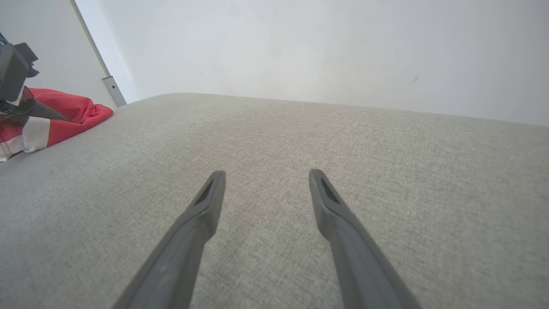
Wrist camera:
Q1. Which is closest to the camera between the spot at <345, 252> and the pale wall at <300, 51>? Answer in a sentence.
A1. Between the spot at <345, 252> and the pale wall at <300, 51>, the lens is nearest to the spot at <345, 252>.

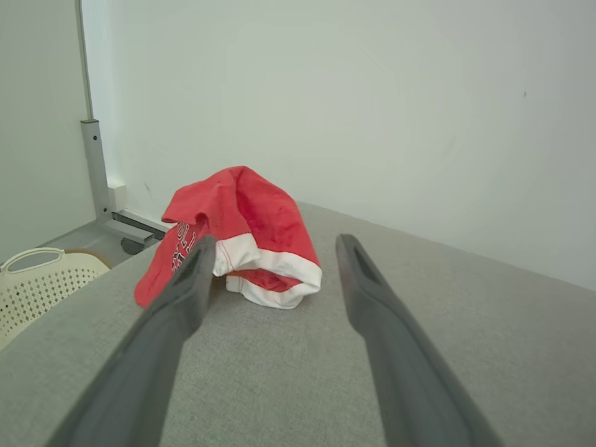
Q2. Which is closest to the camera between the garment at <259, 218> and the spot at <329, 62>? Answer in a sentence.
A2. Between the garment at <259, 218> and the spot at <329, 62>, the lens is nearest to the garment at <259, 218>.

